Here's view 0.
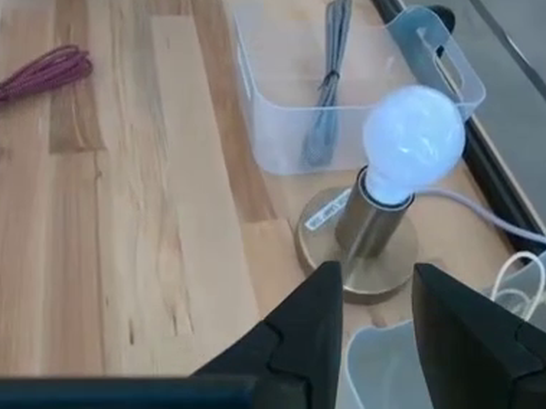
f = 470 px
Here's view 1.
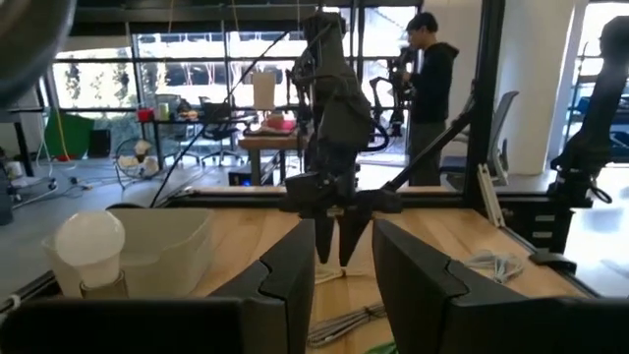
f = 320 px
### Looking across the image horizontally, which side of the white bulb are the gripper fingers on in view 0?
left

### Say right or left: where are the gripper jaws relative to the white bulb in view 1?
right

